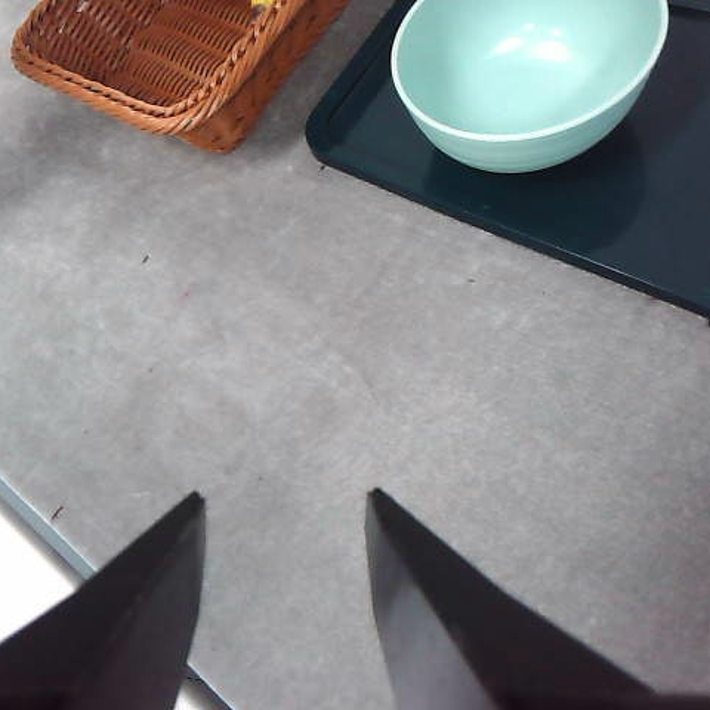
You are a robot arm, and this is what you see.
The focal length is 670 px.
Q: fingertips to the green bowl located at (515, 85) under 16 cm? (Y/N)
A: N
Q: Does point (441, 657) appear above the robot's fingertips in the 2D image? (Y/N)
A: N.
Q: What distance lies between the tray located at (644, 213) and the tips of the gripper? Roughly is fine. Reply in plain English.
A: My estimate: 27 cm.
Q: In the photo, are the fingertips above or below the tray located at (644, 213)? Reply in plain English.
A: In the photo, the fingertips are below the tray located at (644, 213).
